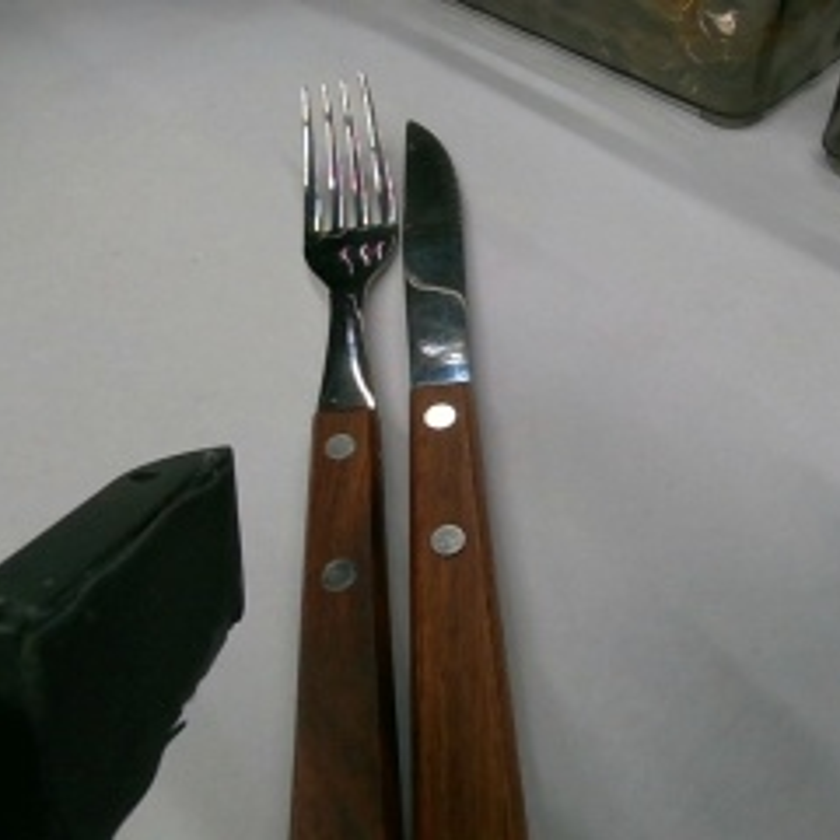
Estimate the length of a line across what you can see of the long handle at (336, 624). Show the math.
Physical size ≈ 1.4 cm
Opposite edges: (302, 624), (390, 624)
Size in pixels = 390 − 302 = 88 px
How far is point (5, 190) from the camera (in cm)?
21.8
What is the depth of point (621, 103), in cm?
22.5
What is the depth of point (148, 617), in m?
0.066
